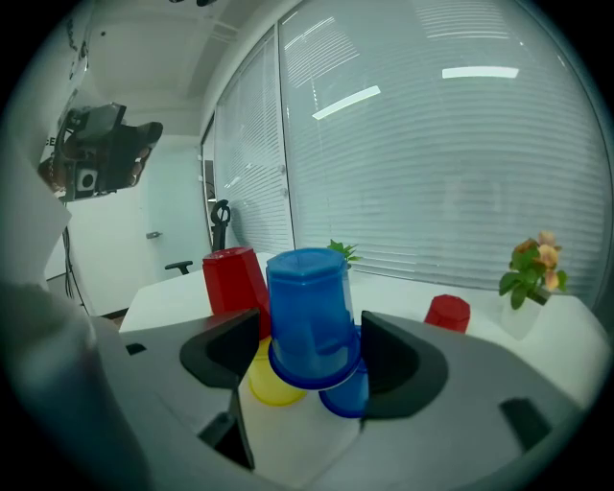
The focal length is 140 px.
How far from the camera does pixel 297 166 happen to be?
51.2 cm

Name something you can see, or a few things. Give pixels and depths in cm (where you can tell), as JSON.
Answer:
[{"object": "yellow cup", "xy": [271, 385]}, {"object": "red cup", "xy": [234, 279], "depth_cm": 12.2}, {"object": "blue cup", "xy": [310, 311]}]

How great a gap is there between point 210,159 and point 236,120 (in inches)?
60.20

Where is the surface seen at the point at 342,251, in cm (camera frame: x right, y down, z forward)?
(8.5, 1.8, 35.1)

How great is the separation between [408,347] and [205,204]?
2513 mm

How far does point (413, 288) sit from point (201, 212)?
8.180 feet

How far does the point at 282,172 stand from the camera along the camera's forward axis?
0.545 metres

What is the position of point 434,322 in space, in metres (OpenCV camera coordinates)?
(0.133, 0.083, 0.114)

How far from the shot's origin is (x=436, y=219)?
0.267 metres

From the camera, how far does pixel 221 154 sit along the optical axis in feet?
3.483

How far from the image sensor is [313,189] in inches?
19.29

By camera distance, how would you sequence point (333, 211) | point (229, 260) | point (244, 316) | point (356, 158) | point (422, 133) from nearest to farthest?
point (244, 316)
point (229, 260)
point (422, 133)
point (356, 158)
point (333, 211)

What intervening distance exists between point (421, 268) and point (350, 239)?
0.698 feet

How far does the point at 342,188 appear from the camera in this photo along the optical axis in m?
0.418

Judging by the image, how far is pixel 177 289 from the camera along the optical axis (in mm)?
375

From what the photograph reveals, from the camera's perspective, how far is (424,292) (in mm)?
255

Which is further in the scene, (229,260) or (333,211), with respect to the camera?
(333,211)

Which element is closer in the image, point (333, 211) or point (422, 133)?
point (422, 133)
